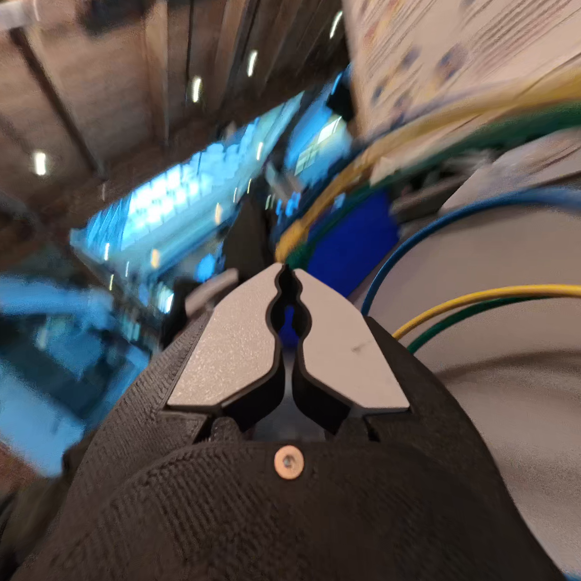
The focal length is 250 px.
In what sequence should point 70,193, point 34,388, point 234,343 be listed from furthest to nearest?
point 70,193, point 34,388, point 234,343

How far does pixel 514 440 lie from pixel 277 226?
0.176 meters

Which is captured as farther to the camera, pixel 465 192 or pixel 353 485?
pixel 465 192

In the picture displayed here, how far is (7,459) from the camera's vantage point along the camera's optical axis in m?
0.617

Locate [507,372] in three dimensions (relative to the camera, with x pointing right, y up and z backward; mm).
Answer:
(132, -50, -155)

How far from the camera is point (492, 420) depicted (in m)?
0.140

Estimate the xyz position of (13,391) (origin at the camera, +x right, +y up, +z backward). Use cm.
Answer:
(-410.1, -148.6, -371.5)

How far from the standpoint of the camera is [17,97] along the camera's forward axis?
8.614ft

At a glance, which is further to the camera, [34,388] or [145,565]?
[34,388]

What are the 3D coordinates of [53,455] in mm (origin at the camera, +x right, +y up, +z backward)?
(-3271, -2277, -3481)

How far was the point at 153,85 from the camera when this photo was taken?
358.7 centimetres

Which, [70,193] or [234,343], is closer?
[234,343]

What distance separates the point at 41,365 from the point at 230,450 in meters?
6.107

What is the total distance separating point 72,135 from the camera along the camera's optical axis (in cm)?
350.4

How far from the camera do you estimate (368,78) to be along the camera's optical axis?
37.6 cm

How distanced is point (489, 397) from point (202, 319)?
0.555 feet

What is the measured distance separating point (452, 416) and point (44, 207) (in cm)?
596.0

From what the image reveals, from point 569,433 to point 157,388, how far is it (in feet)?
0.576

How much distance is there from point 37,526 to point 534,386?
0.431 meters

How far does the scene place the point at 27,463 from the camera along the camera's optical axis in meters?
0.651

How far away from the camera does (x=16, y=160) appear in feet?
10.553

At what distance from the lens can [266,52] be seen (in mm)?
4687

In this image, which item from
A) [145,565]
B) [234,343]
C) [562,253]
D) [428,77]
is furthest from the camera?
[428,77]
